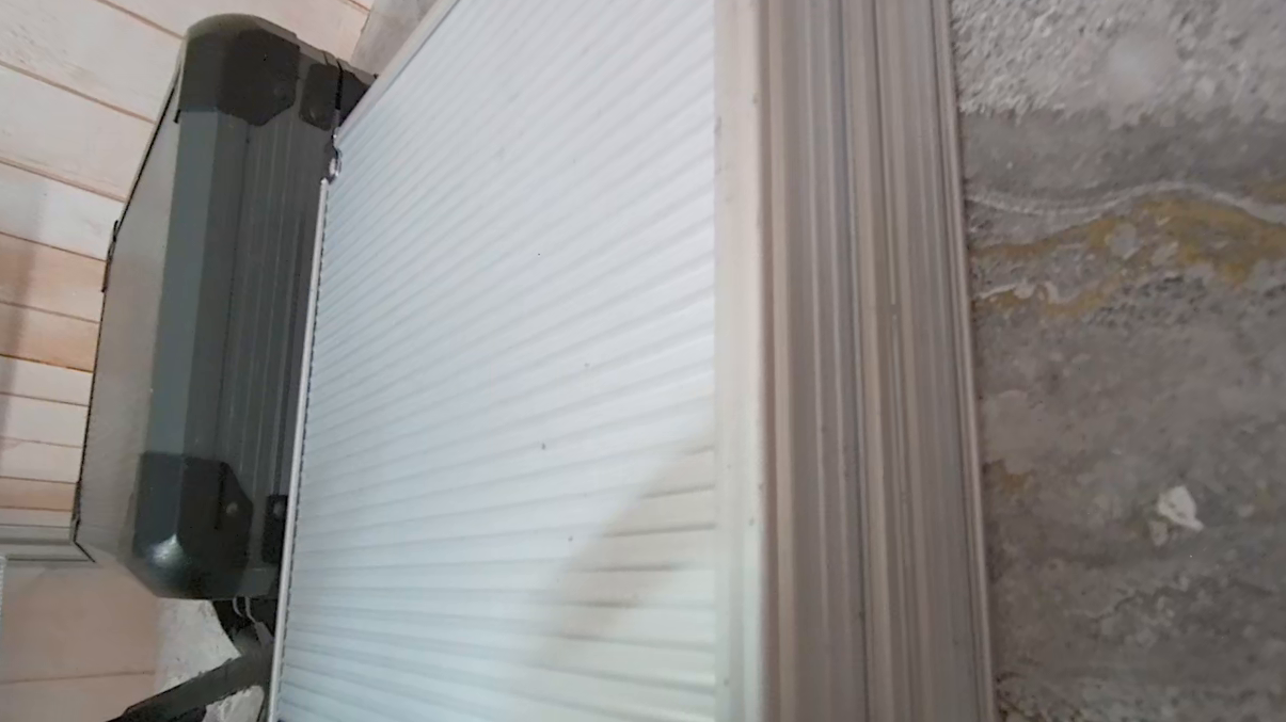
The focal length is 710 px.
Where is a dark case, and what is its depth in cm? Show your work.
Position in the image: (207, 273)
Opposite edges: (161, 594), (264, 23)
Apparent span = √((264 - 161)² + (594 - 23)²) = 580 px
Actual span ≈ 20.9 cm
Distance = focal length · actual span / apparent span = 710 · 20.9 / 580 = 25.6 cm
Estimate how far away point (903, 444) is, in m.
0.11
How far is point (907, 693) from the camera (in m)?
0.10
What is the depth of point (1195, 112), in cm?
11.7
